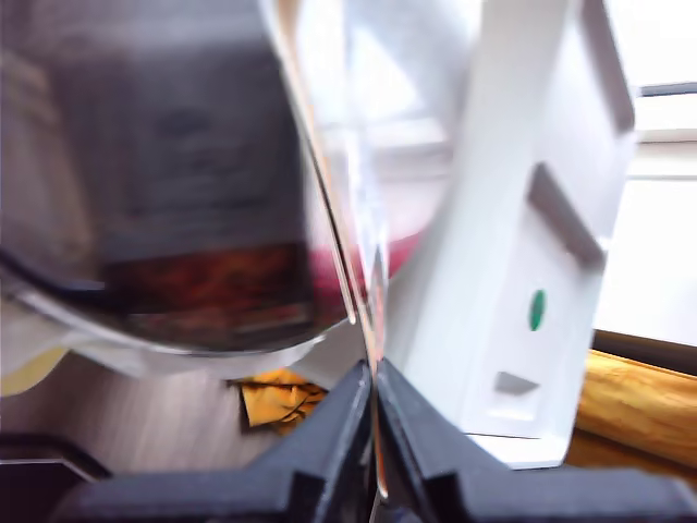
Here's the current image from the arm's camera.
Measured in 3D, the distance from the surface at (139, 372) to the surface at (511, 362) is 276 millimeters.
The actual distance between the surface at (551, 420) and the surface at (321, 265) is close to 353 millimeters.
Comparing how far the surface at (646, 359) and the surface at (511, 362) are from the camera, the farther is the surface at (646, 359).
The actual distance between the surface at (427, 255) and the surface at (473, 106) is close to 114 millimeters.
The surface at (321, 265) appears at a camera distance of 207 millimeters.
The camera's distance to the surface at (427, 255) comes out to 329 millimeters.
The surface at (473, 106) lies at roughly 350 millimeters from the camera.
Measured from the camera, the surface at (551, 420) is 464 millimeters away.
